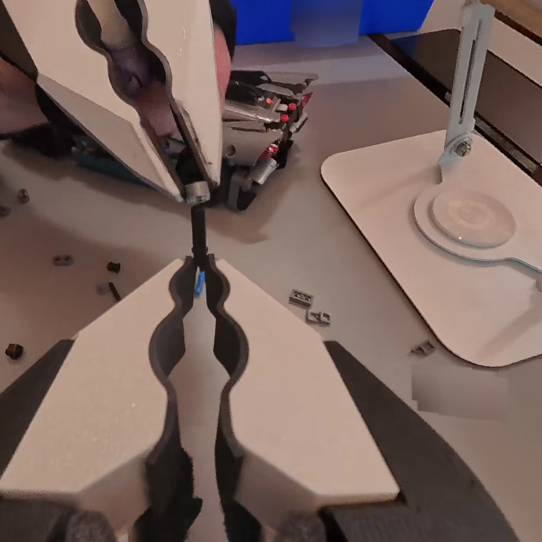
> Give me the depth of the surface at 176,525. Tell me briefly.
I'd estimate 20.5 cm.
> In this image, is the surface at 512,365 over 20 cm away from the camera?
Yes
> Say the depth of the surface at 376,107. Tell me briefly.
That's 47.4 cm.
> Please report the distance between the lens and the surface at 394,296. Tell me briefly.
I'd estimate 32.1 cm.
